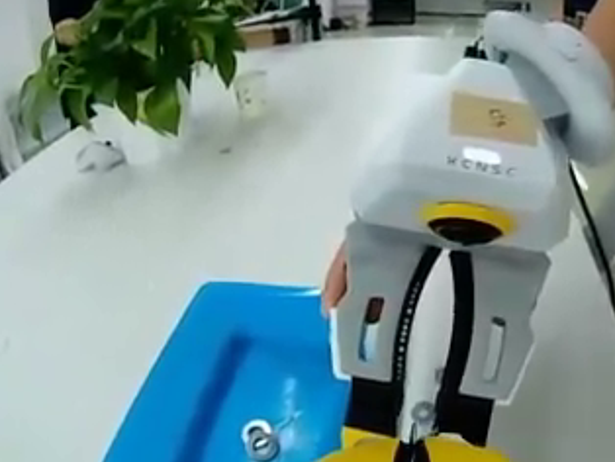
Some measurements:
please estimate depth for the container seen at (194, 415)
about 24.7 cm
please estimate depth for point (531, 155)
about 9.9 cm
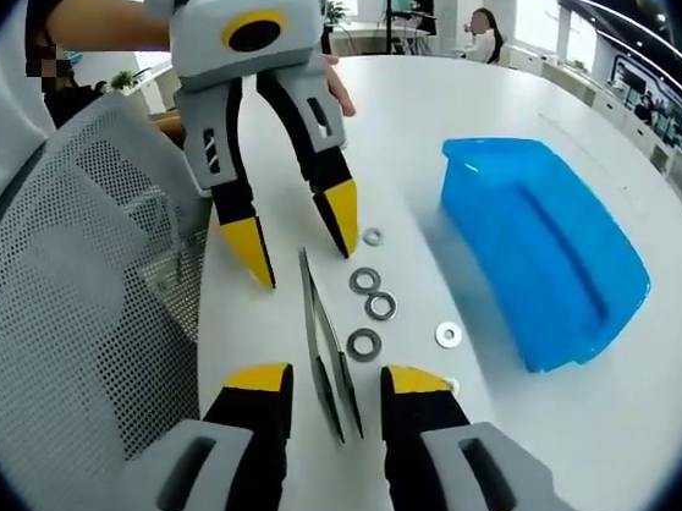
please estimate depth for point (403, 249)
about 17.5 cm
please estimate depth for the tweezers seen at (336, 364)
about 13.3 cm
